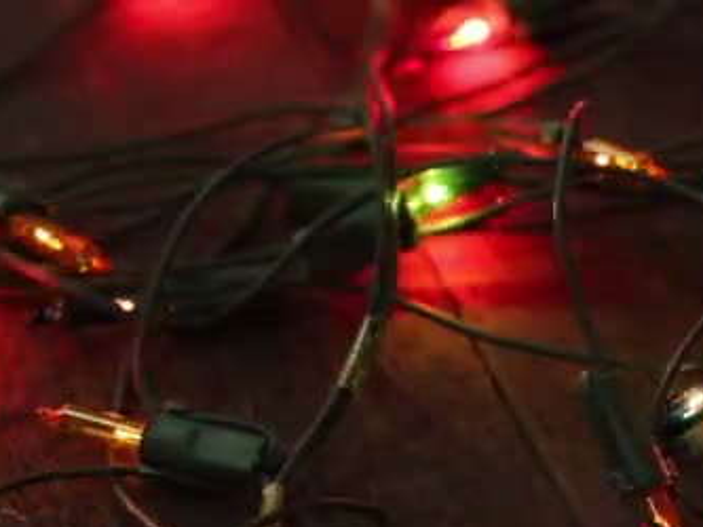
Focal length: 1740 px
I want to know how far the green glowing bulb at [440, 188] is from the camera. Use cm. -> 23.4 centimetres.
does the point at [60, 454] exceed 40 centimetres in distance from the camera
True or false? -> False.
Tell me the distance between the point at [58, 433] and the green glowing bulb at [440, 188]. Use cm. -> 6.0 centimetres.
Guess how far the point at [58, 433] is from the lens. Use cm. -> 22.5 centimetres.
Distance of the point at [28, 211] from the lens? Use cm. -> 23.3 centimetres.
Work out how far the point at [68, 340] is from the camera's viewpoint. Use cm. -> 23.5 centimetres.
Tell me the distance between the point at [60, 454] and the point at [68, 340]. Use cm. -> 1.8 centimetres.
